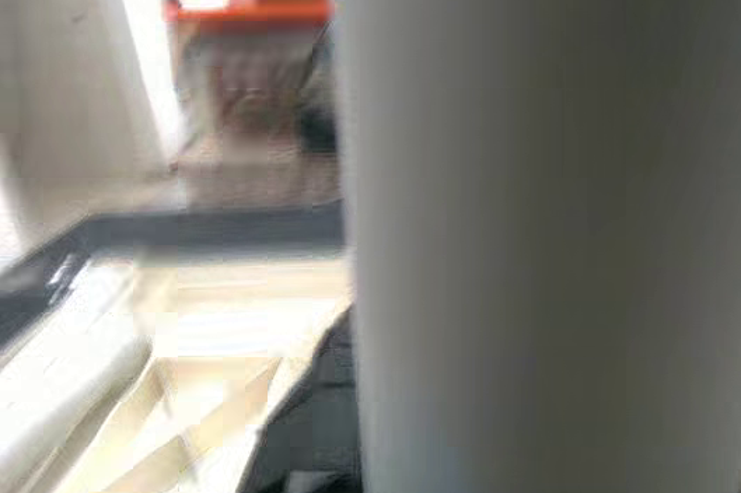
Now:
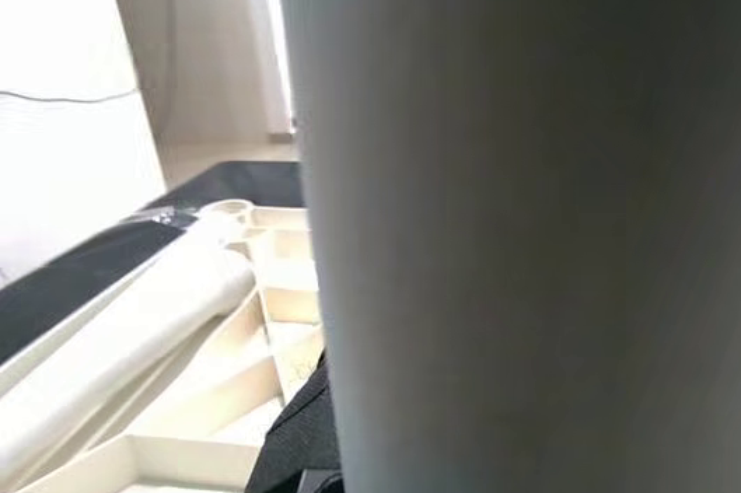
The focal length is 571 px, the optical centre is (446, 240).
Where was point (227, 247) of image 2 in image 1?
[116, 311]
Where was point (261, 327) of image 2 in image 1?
[161, 404]
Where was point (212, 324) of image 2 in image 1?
[103, 407]
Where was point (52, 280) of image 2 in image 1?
out of view
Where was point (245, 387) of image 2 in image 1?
[152, 473]
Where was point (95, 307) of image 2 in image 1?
out of view
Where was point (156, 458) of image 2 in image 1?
out of view
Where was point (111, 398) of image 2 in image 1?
out of view
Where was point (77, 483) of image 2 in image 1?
out of view
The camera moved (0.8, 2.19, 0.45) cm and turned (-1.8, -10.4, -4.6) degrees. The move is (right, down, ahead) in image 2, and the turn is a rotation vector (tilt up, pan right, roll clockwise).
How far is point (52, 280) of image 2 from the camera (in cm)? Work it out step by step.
In image 1: out of view, so can't triangulate
Depth ~ 56.0 cm
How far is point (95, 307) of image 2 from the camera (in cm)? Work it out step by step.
In image 1: out of view, so can't triangulate
Depth ~ 42.8 cm
